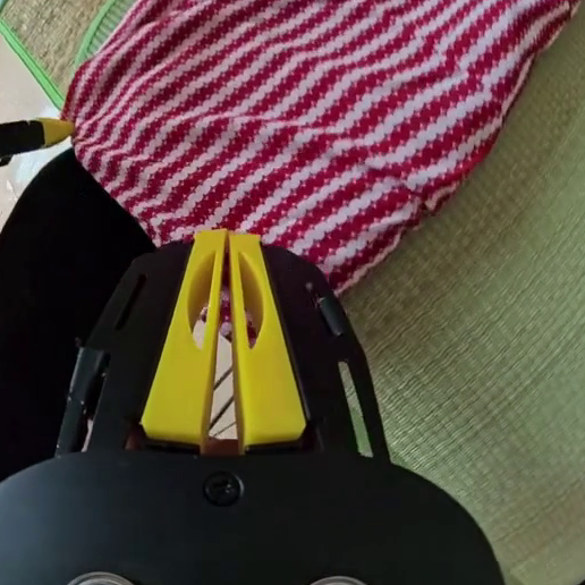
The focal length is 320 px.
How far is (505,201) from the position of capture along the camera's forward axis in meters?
0.19

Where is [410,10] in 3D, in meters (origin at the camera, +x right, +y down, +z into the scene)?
(0.092, -0.182, 0.157)

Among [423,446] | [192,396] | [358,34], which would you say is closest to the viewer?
[192,396]

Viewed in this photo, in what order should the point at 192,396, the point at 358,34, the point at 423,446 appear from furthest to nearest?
the point at 423,446, the point at 358,34, the point at 192,396

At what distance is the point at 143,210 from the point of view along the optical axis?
21.0cm

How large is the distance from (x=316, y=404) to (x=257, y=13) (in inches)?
9.98

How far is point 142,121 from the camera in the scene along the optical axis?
0.20 m

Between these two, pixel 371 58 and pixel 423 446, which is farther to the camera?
pixel 423 446

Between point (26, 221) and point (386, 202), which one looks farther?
point (26, 221)

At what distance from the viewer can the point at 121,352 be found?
0.231 ft

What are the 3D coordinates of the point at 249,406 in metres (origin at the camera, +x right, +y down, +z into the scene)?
(-0.009, 0.025, 0.069)

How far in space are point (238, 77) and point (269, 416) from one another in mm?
215

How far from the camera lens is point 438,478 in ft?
0.75

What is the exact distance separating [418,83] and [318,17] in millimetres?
86

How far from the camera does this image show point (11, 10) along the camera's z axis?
21.7 cm

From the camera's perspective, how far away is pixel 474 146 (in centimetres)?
16.7

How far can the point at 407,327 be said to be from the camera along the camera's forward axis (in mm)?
212

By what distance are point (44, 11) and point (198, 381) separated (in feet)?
1.59

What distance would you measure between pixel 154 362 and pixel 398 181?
0.533 ft

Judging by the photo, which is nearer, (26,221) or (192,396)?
(192,396)

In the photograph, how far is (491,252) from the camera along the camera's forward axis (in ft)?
0.64

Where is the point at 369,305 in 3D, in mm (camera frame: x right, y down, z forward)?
(51, 9, 214)

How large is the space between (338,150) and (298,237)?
0.06 metres
